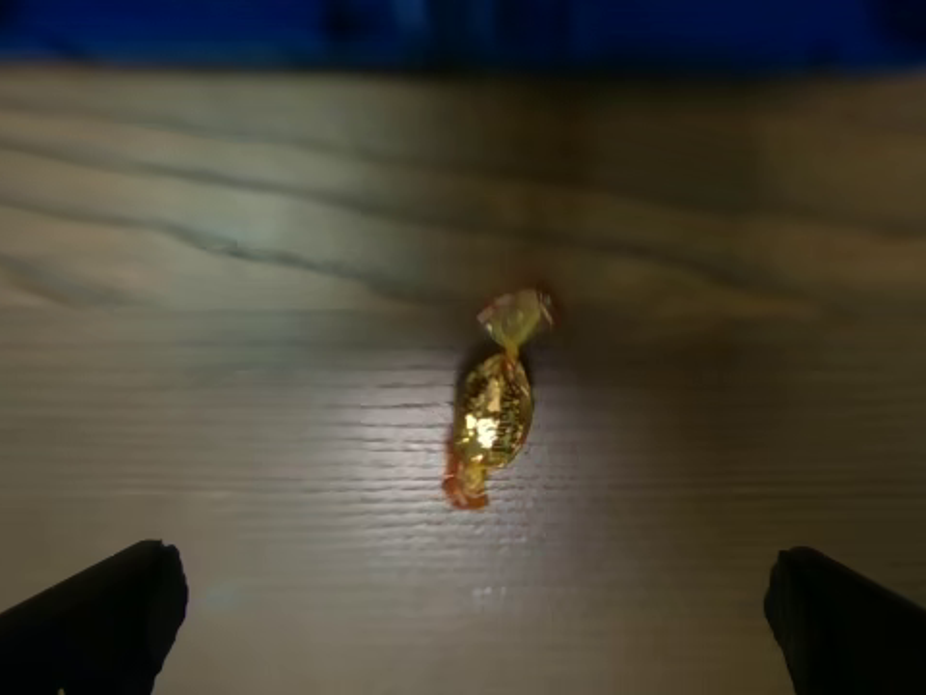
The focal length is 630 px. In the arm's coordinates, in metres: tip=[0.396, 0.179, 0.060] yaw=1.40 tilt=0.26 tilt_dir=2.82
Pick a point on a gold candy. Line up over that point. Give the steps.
Gold candy: at (494, 398)
Going straight down, the gripper lands at: (476, 419)
Offset right in the image ~ 0.004 m
Offset up in the image ~ 0.005 m
Image right, in the arm's axes = (cos(yaw), sin(yaw)) = (cos(1.40), sin(1.40)) = (0.170, 0.985)
Image up, in the arm's axes = (-sin(yaw), cos(yaw)) = (-0.985, 0.170)
Move = offset right * image right + offset up * image up = 0.004 * (0.170, 0.985) + 0.005 * (-0.985, 0.170) = (-0.004, 0.005) m
New position = tip + move = (0.396, 0.179) + (-0.004, 0.005) = (0.392, 0.184) m
Distance to move = sqrt((-0.004)**2 + 0.005**2) = 0.006 m
Lined up before the move (within 0.02 m)? 0.006 < 0.02, so yes
